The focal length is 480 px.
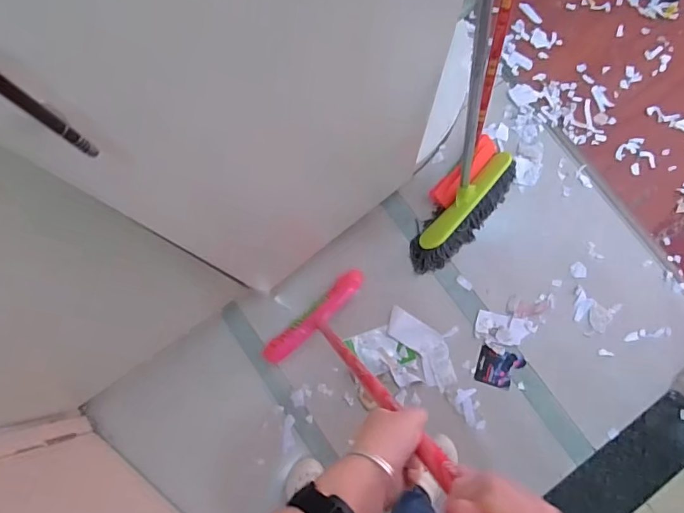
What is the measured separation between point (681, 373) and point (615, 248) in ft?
1.264

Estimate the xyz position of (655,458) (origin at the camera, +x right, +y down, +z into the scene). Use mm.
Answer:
(853, 549, 1227)

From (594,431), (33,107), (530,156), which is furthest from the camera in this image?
(530,156)

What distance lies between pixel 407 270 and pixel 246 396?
558 mm

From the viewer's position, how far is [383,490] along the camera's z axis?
399mm

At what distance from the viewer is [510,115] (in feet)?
4.599

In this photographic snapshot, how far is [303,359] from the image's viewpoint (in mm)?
1321

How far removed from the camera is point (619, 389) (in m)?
1.269

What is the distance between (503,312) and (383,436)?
97.1 cm

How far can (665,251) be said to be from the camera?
133.0 cm

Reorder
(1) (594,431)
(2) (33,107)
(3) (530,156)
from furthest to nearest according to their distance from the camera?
(3) (530,156) → (1) (594,431) → (2) (33,107)

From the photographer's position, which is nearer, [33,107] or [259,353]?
[33,107]

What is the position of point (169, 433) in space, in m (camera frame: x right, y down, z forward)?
(-0.419, 0.437, 1.207)

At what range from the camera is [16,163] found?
1.450 feet

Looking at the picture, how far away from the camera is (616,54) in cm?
142.8

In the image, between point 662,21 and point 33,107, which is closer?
point 33,107

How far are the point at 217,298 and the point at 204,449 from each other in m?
0.385

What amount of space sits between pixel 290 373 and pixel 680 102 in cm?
141.8

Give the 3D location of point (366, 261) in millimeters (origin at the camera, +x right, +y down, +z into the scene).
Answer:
(73, 15, 1351)

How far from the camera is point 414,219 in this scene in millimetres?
1367

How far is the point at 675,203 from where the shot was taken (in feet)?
4.408

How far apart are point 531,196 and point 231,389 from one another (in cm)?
100.8

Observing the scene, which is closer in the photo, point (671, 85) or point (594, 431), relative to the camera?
point (594, 431)
